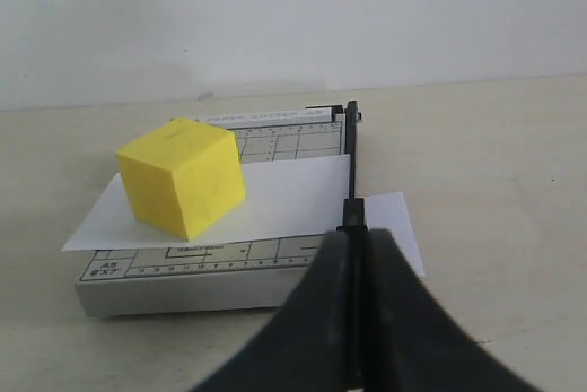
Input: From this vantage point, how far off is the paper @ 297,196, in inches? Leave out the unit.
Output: 17.4
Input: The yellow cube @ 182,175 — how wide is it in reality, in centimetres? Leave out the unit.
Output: 9.0
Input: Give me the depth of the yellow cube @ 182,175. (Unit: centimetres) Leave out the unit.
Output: 38.2
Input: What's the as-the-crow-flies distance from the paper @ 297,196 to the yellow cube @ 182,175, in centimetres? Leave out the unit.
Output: 9.6
